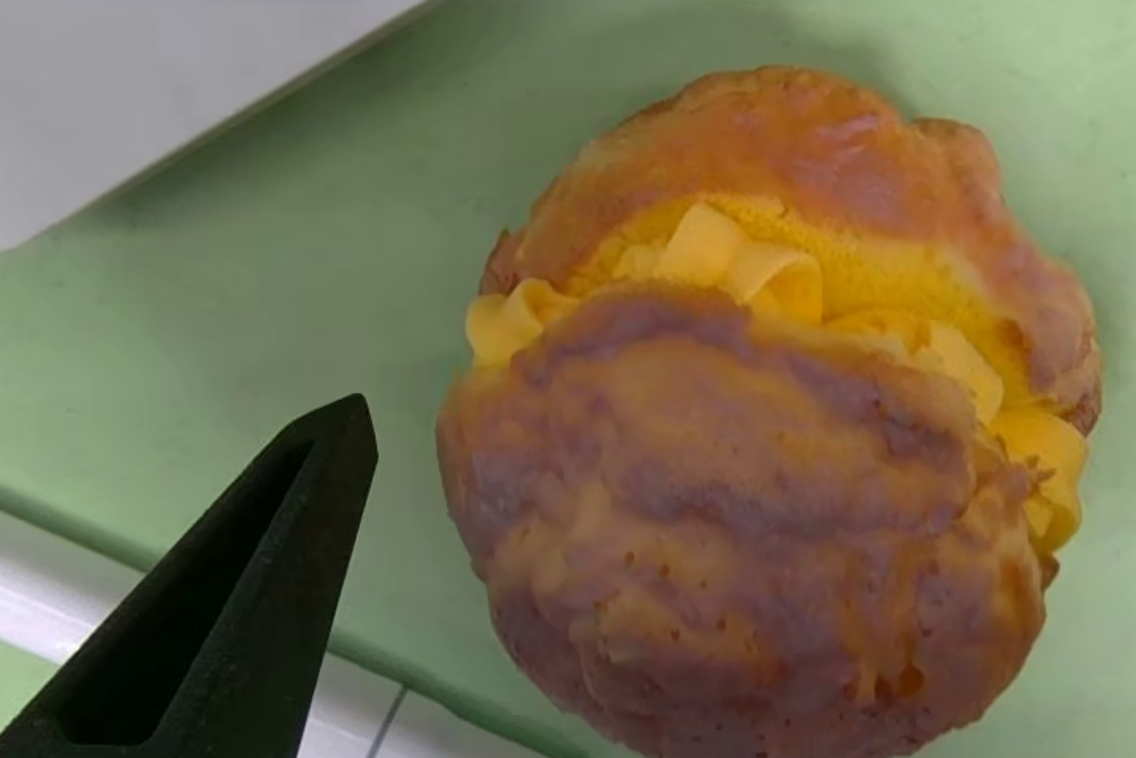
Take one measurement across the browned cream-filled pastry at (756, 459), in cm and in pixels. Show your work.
Real size ≈ 6.6 cm
Opposite edges: (651, 756), (885, 102)
Size in the image = sqrt((885 - 651)^2 + (756 - 102)^2) = 695 px
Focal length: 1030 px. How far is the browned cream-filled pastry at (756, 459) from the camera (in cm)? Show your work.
Distance from the camera = focal length * real size / size in the image = 1030 * 6.6 / 695 = 9.8 cm
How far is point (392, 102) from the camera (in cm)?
13.1
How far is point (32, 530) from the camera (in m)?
0.156
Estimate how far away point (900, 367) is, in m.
0.091
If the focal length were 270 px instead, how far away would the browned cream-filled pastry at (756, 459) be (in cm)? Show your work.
Distance from the camera = focal length * real size / size in the image = 270 * 6.6 / 695 = 2.6 cm
